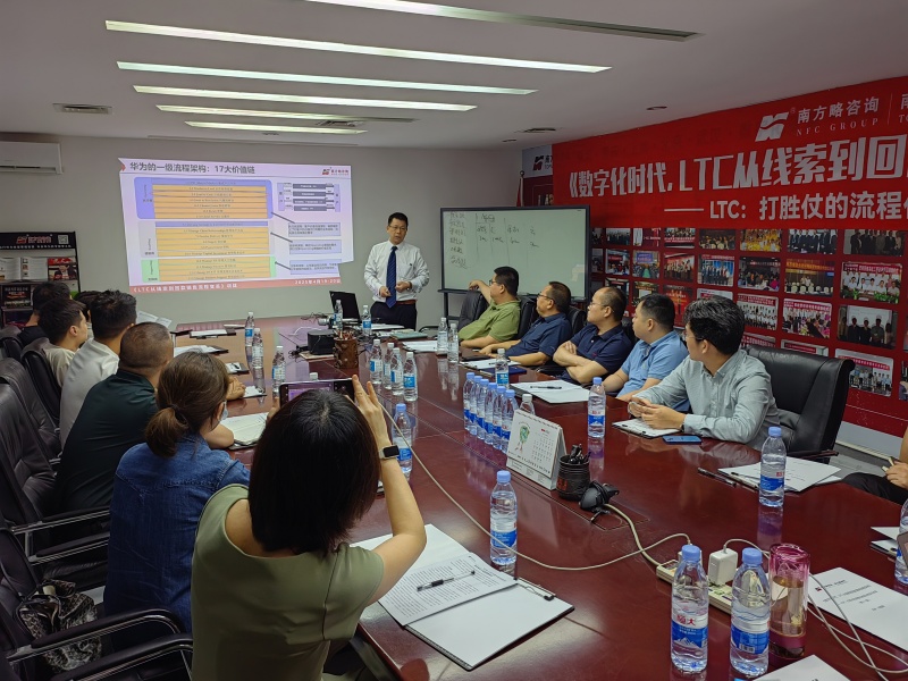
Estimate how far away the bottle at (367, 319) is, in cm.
534.2
